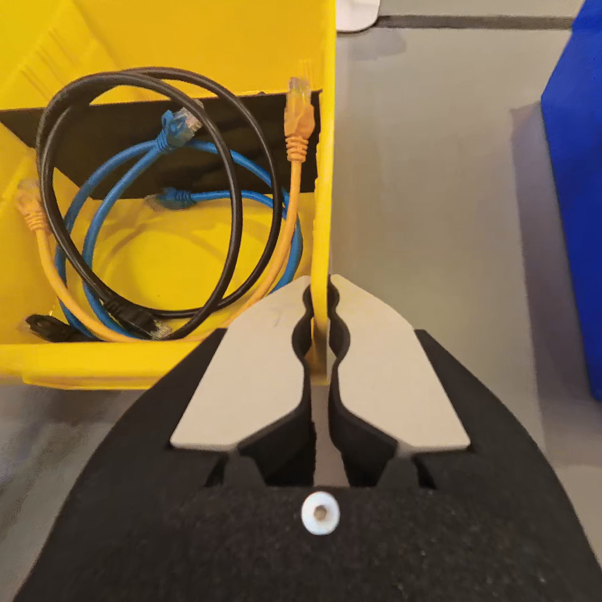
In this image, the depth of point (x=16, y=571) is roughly 16.8 centimetres.
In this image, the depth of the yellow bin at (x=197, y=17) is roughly 24.7 centimetres.
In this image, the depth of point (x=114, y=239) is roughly 24.0 centimetres.
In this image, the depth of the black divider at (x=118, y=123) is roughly 19.3 centimetres.
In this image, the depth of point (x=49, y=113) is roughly 17.6 centimetres.
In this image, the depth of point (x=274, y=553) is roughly 4.5 centimetres.
